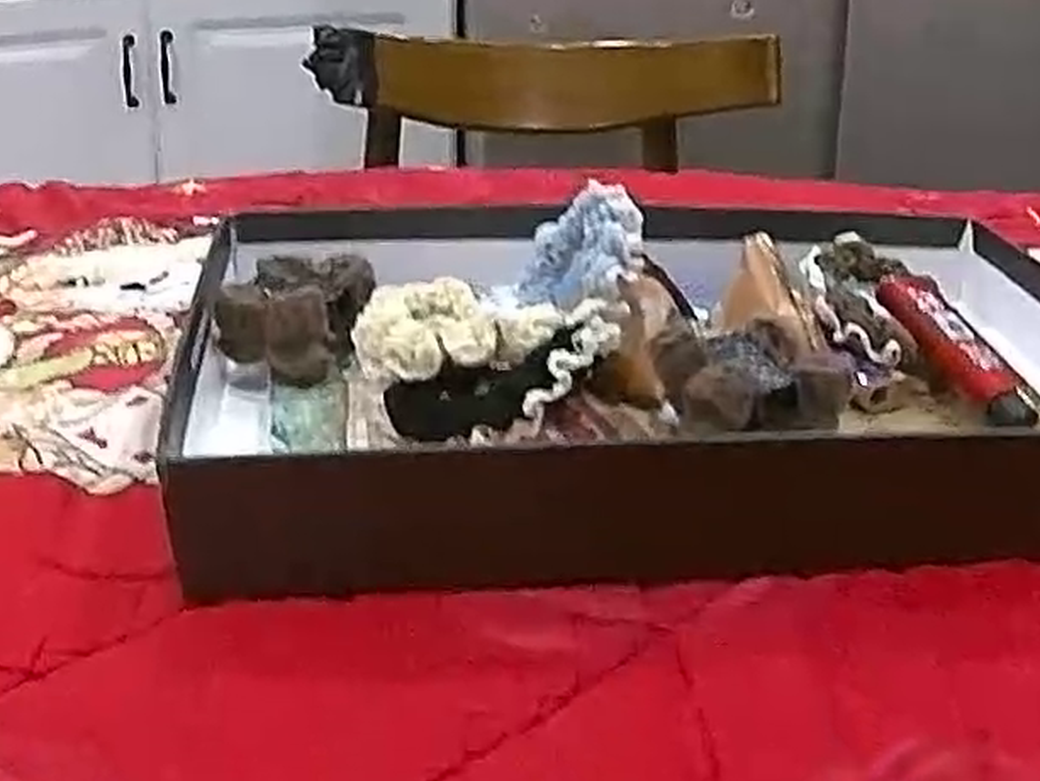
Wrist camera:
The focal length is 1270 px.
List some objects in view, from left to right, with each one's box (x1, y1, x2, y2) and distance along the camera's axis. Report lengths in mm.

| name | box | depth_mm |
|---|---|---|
| cream scrunchie | [351, 278, 500, 382] | 376 |
| wooden chair | [365, 36, 782, 171] | 1173 |

